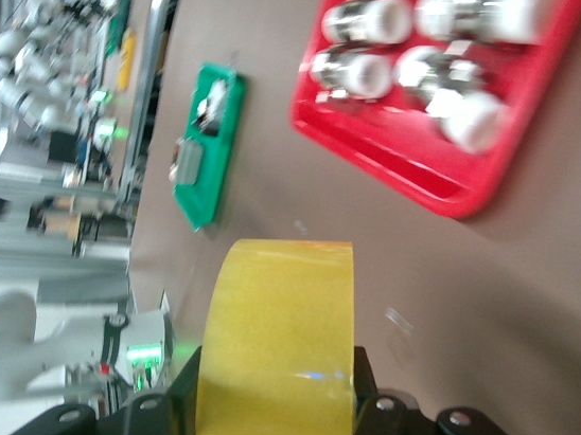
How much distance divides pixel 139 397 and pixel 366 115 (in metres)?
0.393

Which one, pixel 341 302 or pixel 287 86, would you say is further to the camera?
pixel 287 86

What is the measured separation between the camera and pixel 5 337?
0.884 m

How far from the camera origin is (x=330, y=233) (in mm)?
490

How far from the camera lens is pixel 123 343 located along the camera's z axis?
101.2 centimetres

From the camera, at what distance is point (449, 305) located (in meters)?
0.333

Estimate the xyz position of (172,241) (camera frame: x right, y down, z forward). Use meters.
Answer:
(-0.319, 0.066, 1.127)

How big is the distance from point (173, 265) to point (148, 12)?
1540 millimetres

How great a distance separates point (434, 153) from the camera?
14.21 inches

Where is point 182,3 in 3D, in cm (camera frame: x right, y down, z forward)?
(-35.3, -70.5, 136.3)

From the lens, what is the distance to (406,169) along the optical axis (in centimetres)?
37.3

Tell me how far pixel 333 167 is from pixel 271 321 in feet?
1.266

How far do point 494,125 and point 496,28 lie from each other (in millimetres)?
65

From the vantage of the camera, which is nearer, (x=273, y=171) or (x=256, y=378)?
(x=256, y=378)

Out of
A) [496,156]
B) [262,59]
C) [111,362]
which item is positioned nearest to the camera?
[496,156]

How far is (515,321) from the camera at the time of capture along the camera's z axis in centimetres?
28.2

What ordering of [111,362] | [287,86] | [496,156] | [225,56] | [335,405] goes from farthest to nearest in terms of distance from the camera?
[111,362]
[225,56]
[287,86]
[496,156]
[335,405]

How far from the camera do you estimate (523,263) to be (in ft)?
0.924

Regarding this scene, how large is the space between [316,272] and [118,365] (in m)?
1.041

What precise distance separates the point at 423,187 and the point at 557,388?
171mm

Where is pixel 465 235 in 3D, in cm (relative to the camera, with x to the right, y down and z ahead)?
(14.2, 1.5, 32.5)

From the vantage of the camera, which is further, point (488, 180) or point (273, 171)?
point (273, 171)

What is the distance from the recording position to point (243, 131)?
2.528ft
